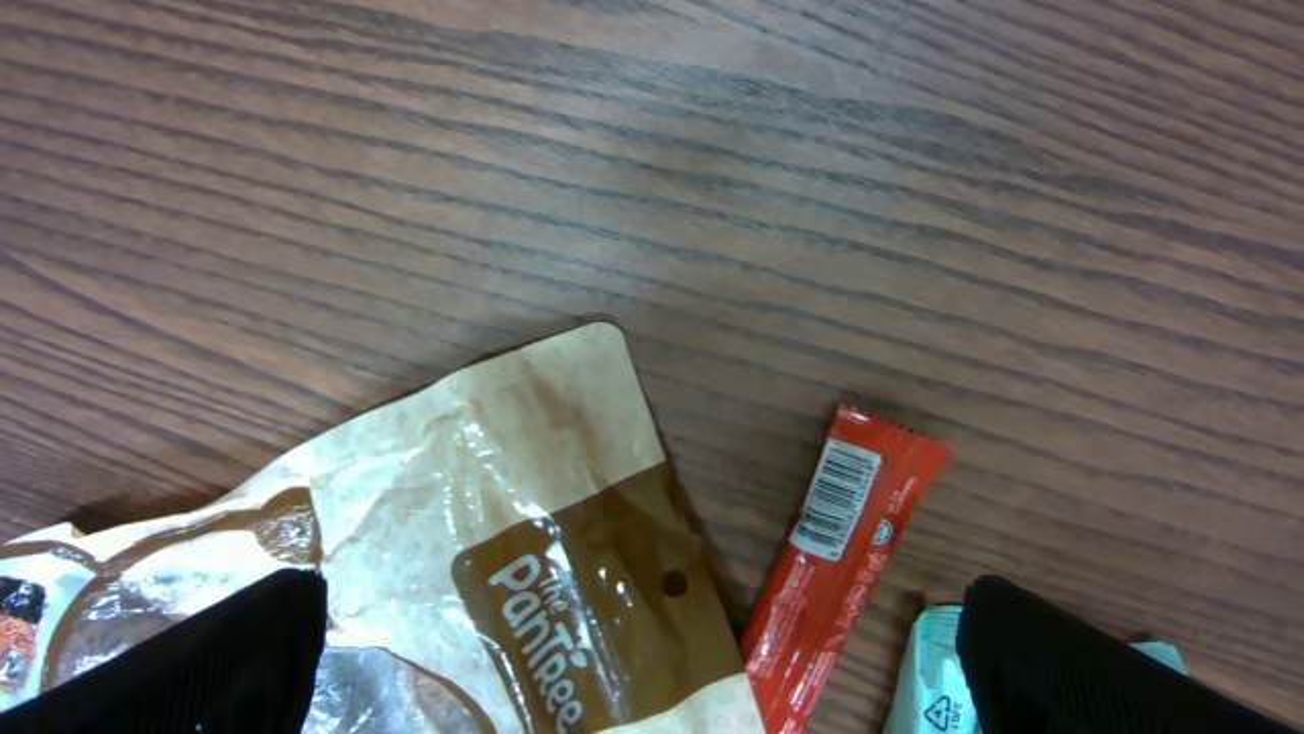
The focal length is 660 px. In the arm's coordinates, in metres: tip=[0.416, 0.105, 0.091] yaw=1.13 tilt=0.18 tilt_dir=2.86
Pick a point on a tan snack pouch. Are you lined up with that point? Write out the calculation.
Tan snack pouch: pixel (477, 508)
Going straight down, the gripper lands at: (657, 407)
Error right in the picture ≈ -0.046 m
Error up in the picture ≈ -0.022 m
Picture right, in the arm's axes = (cos(yaw), sin(yaw)) = (cos(1.13), sin(1.13)) = (0.427, 0.904)
Picture up, in the arm's axes = (-sin(yaw), cos(yaw)) = (-0.904, 0.427)
Move = error right * picture right + error up * picture up = -0.046 * (0.427, 0.904) + (-0.022) * (-0.904, 0.427) = (0.000, -0.051) m
Target = tip + move = (0.416, 0.105) + (0.000, -0.051) = (0.416, 0.054) m
Distance to move = sqrt(0.000^2 + (-0.051)^2) = 0.051 m
Lined up (within 0.02 m)? 0.051 >= 0.02, so no
